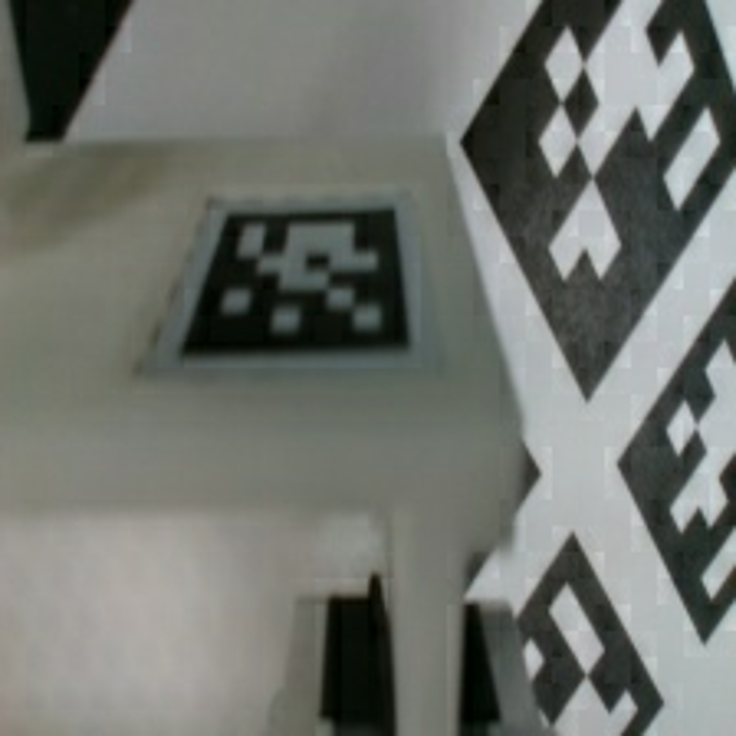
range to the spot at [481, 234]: 11 cm
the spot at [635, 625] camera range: 14 cm
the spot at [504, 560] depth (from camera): 13 cm
